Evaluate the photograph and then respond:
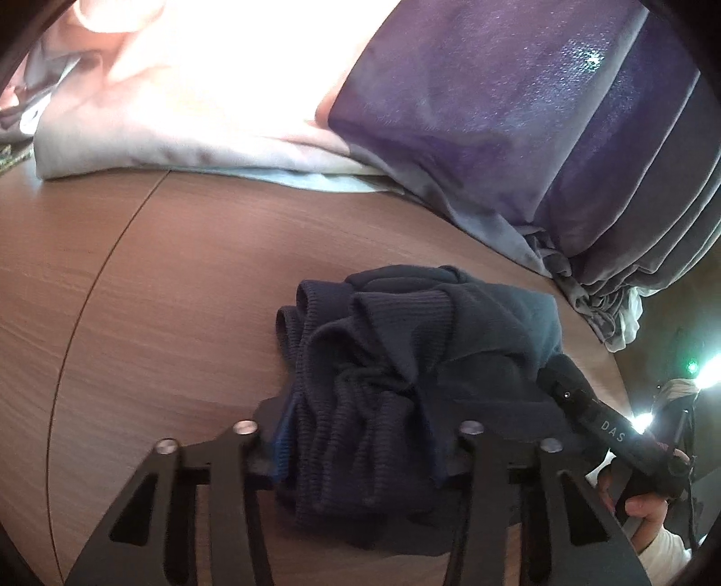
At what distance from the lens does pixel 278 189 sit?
223 millimetres

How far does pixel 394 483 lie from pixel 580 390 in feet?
0.535

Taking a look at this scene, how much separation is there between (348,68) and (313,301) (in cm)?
22.6

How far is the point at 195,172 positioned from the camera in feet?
0.624

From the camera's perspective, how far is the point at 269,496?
0.319 ft

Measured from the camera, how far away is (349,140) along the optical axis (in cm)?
25.0

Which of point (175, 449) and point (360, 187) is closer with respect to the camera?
point (175, 449)

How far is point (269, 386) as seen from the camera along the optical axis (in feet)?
0.426

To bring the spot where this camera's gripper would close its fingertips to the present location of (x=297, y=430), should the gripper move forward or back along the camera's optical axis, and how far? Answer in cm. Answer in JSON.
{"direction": "back", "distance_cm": 3.6}

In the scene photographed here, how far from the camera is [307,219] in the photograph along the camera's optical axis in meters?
0.217

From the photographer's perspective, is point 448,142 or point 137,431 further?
point 448,142

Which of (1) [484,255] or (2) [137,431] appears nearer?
(2) [137,431]

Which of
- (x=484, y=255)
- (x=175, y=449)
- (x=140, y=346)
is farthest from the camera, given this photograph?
(x=484, y=255)

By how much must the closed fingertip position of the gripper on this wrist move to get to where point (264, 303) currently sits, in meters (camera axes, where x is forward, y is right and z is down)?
(0.025, -0.053, -0.036)

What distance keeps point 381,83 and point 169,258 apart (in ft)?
0.746

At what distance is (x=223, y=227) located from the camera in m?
0.172

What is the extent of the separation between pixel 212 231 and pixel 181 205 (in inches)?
1.50

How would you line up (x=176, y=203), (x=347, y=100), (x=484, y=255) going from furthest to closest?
(x=484, y=255) → (x=347, y=100) → (x=176, y=203)

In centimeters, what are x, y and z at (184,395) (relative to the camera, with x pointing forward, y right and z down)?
(10.6, -7.9, 4.1)

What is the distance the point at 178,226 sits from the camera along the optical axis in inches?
6.08

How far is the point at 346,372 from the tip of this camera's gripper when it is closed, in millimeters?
22

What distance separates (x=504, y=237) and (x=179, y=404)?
415 millimetres

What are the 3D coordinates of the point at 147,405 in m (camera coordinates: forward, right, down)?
(0.093, -0.095, 0.045)

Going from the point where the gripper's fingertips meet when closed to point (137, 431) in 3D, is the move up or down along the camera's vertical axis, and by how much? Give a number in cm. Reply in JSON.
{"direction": "down", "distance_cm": 2.1}

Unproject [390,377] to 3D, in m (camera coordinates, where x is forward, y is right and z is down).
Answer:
(0.109, 0.014, 0.029)

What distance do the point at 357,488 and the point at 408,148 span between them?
0.300m

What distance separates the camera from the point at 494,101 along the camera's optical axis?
0.591 feet
